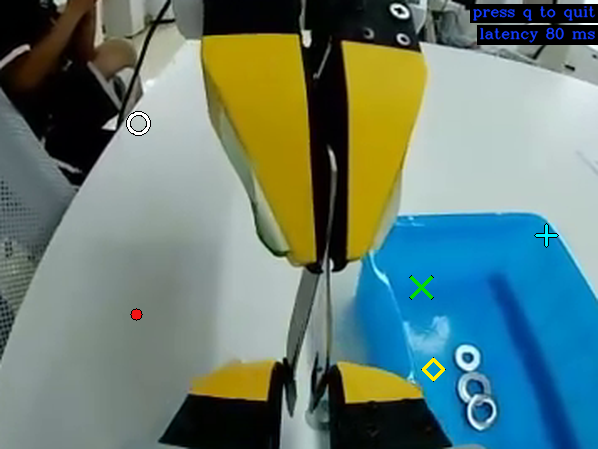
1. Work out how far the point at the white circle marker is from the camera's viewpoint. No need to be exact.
35 cm
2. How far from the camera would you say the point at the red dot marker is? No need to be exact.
18 cm
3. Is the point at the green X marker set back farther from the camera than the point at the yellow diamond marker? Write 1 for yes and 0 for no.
1
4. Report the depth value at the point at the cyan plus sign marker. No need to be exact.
18 cm
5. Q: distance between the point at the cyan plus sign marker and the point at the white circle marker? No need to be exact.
38 cm
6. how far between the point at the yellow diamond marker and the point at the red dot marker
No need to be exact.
16 cm
